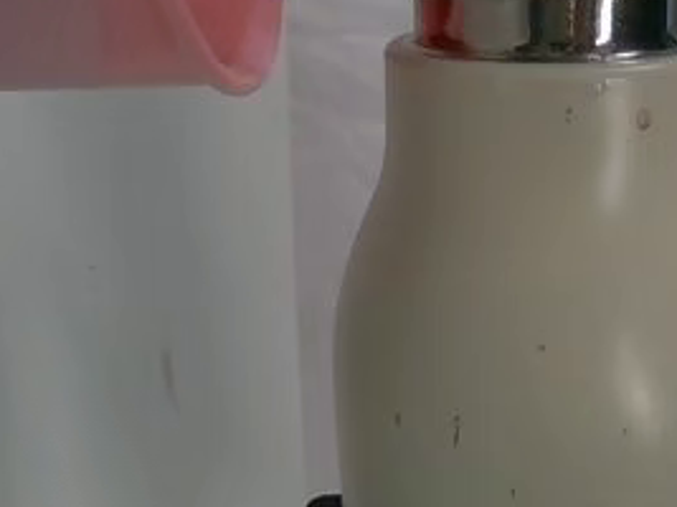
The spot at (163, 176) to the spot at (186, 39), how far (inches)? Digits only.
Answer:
8.7
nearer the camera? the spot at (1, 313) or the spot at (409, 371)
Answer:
spot at (409, 371)
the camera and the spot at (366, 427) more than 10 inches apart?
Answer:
No.
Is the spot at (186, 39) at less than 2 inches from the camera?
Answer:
No.
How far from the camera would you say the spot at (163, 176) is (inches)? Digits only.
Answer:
13.4
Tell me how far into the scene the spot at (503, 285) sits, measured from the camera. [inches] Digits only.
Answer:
4.9
